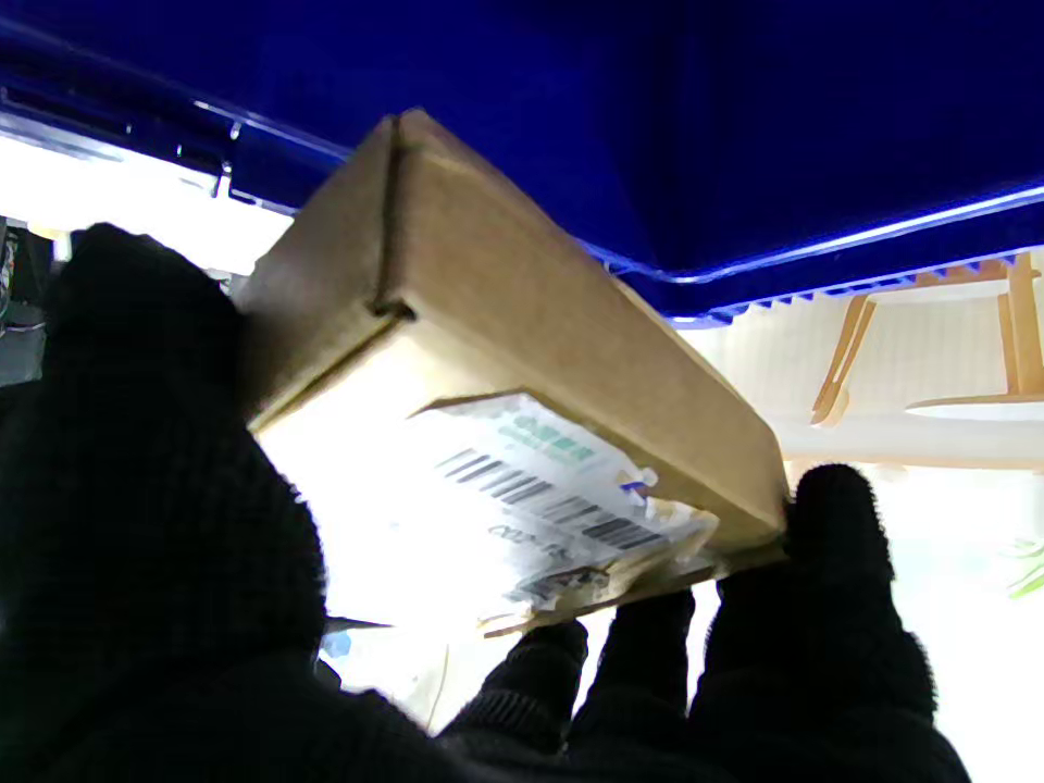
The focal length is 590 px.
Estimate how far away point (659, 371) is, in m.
0.103
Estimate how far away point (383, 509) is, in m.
0.094
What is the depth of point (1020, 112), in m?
0.158
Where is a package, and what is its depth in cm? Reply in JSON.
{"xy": [526, 458], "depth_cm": 8.9}
